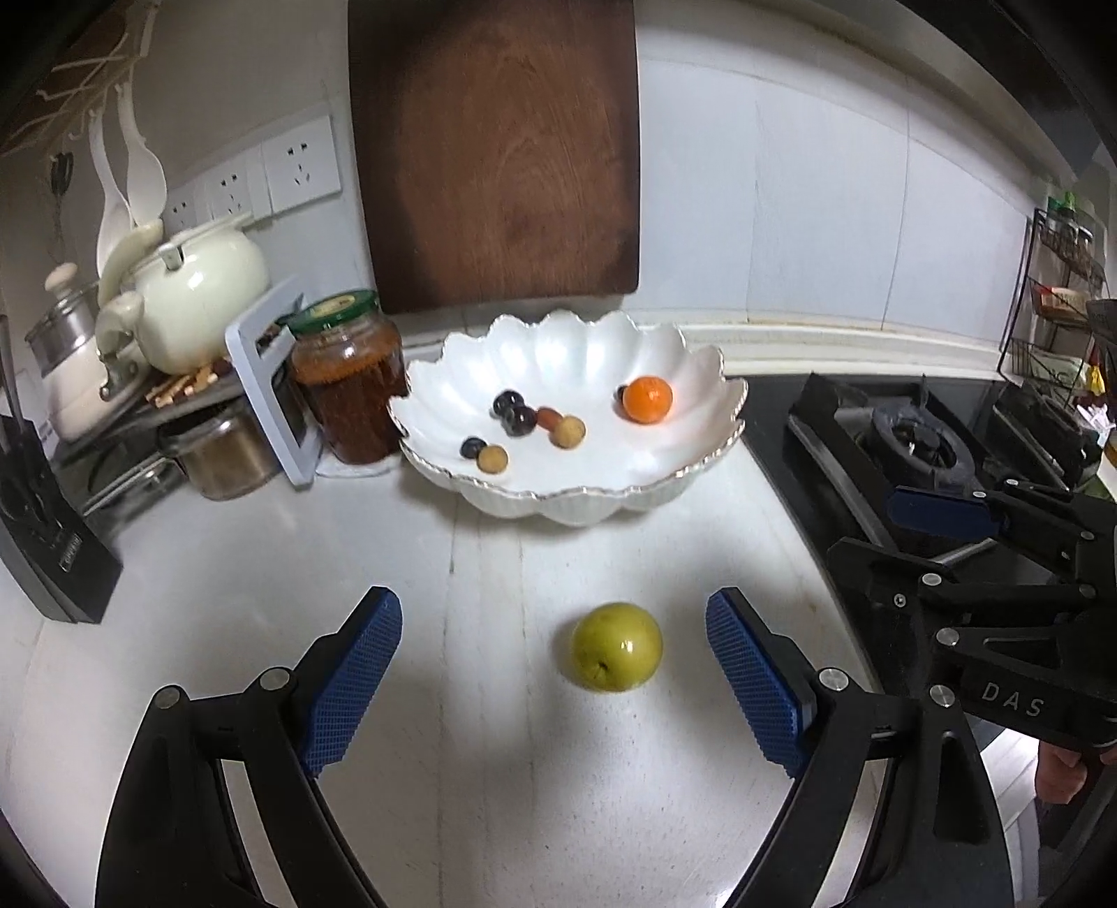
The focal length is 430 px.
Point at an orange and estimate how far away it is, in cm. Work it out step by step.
Pixel: (649, 395)
Opposite edges: (622, 400), (672, 400)
Size in the image = 672 - 622 = 50 px
Physical size ~ 4.5 cm
Depth = focal length * physical size / size in the image = 430 * 4.5 / 50 = 38.7 cm
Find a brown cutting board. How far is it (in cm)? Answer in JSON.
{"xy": [498, 114], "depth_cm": 28.4}
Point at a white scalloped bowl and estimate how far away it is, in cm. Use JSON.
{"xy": [567, 364], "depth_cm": 44.7}
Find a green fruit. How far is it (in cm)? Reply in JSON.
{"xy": [618, 641], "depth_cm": 19.4}
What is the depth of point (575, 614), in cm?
25.4
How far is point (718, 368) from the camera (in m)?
0.350
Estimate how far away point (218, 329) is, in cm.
27.9
